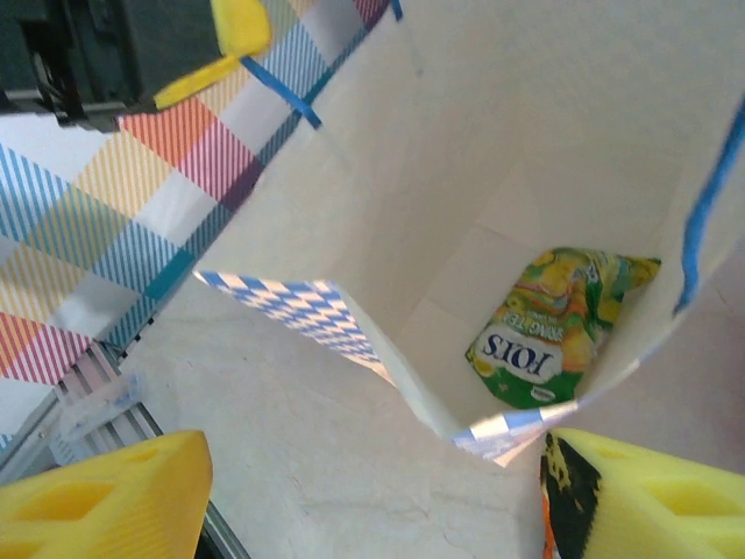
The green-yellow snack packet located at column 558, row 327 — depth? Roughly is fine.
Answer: The green-yellow snack packet located at column 558, row 327 is at a depth of 36 cm.
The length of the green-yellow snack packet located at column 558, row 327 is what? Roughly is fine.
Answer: Measured end to end, the green-yellow snack packet located at column 558, row 327 is approximately 15 cm.
